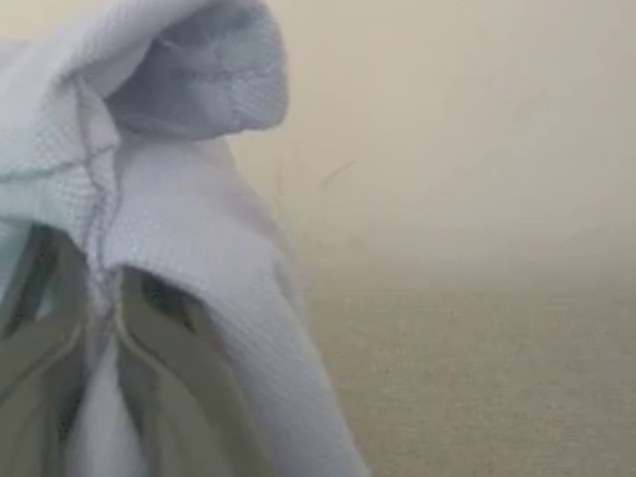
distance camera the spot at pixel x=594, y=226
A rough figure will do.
0.59 m
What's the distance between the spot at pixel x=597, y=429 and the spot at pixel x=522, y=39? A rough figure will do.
0.23 m
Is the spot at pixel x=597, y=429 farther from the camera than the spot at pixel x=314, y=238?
no
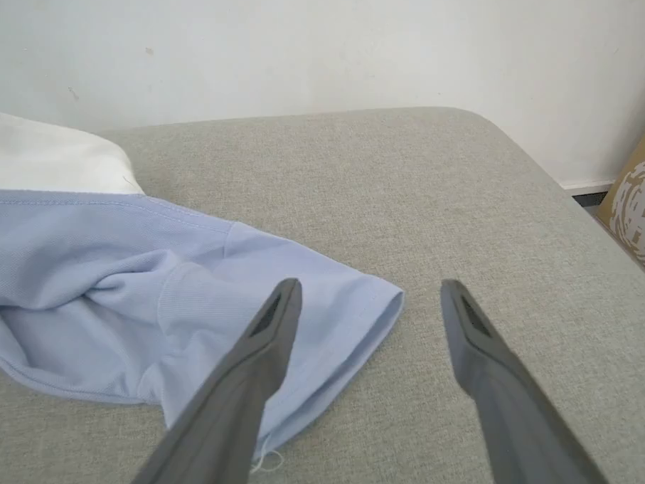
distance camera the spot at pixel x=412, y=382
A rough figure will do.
0.19 m
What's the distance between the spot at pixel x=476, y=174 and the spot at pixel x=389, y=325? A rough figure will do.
0.21 m
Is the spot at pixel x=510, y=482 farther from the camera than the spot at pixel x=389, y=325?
no
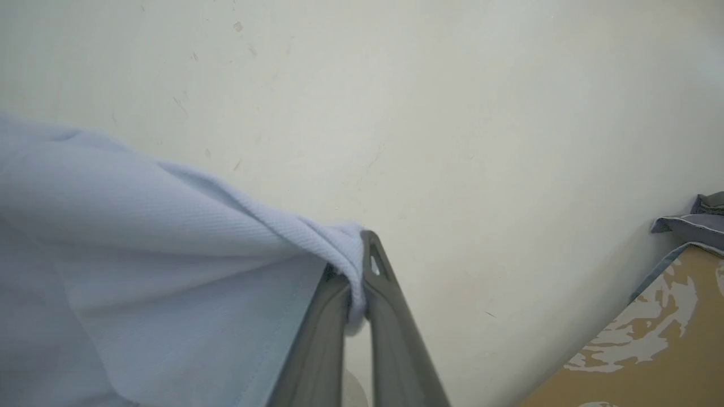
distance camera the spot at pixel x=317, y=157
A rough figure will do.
0.56 m
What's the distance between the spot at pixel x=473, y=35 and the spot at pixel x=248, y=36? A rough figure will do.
0.42 m
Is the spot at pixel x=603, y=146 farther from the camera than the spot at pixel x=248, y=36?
no
